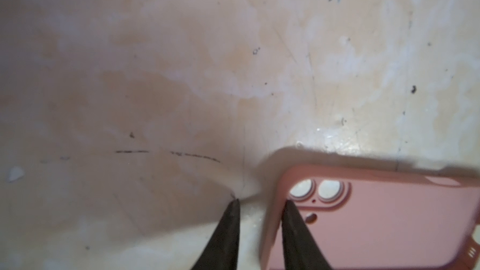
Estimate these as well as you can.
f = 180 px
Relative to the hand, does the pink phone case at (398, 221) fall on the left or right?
right
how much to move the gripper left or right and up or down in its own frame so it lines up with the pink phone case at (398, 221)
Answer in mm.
right 86, down 23
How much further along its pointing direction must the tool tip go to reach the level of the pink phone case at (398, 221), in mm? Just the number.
9
